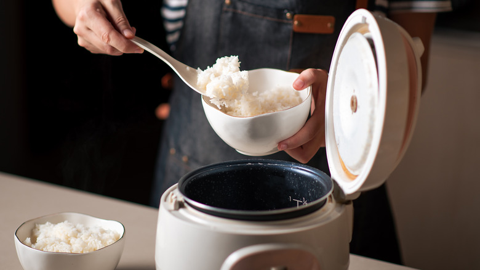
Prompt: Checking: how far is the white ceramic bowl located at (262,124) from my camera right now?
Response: 74 cm.

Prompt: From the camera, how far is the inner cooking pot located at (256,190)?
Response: 77 cm.

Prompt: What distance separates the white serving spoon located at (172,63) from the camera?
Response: 84 cm.

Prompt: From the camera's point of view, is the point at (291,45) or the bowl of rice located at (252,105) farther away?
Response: The point at (291,45).

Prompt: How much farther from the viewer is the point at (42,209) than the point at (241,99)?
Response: 14 cm.

